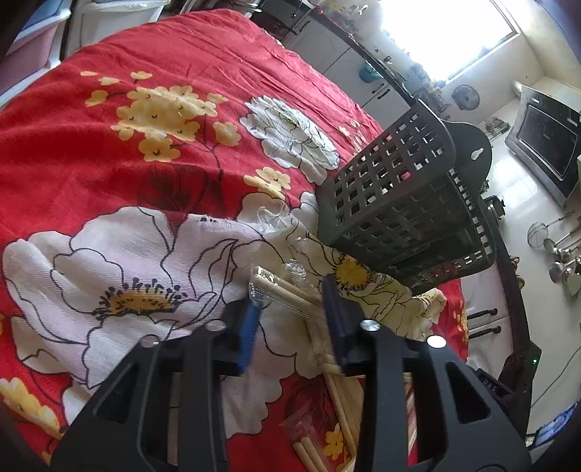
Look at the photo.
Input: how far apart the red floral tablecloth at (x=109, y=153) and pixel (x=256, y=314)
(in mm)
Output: Around 117 mm.
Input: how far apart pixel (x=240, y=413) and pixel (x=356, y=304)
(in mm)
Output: Around 77 mm.
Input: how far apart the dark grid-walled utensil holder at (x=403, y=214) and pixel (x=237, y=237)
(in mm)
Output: Around 101 mm.
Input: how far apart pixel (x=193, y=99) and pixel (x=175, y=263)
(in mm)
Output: Around 125 mm.
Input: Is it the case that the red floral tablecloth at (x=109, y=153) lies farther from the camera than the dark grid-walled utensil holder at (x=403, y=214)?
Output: No.
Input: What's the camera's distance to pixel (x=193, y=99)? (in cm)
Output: Around 13.7 cm.
